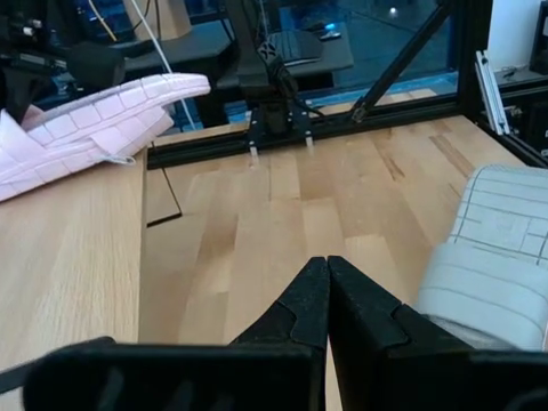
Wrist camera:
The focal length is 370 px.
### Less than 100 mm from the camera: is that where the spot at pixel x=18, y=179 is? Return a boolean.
false

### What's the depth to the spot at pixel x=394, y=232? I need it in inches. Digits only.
18

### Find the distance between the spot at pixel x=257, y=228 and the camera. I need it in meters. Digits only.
0.51

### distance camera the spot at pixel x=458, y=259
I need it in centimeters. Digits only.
31

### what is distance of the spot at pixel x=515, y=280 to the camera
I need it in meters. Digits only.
0.28

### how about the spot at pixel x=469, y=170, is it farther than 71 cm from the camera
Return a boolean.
false

